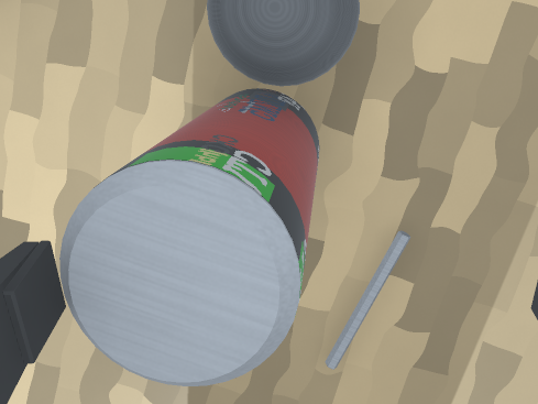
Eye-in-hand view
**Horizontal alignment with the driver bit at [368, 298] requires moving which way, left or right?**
right

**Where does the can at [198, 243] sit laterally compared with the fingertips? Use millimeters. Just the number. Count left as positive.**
+20

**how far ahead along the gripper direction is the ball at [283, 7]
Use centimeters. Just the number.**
8.3

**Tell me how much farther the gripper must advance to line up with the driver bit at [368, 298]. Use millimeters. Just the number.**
103

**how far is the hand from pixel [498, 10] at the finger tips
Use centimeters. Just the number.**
15.9

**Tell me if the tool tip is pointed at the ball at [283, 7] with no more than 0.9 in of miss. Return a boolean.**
false

